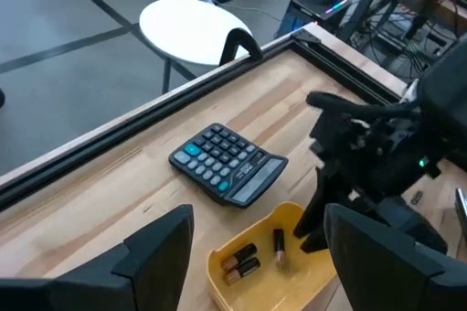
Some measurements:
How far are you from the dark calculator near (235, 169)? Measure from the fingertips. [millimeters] Roughly 323 mm
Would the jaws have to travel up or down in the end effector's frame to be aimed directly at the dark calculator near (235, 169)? Down
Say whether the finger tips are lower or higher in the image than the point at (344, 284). Higher
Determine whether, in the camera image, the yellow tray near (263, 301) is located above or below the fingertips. Below
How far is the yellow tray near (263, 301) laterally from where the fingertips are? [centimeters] 2.3 cm to the right
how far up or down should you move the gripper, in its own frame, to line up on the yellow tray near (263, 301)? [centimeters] 22.2 cm down
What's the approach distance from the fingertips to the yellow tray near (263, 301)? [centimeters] Roughly 18.7 cm
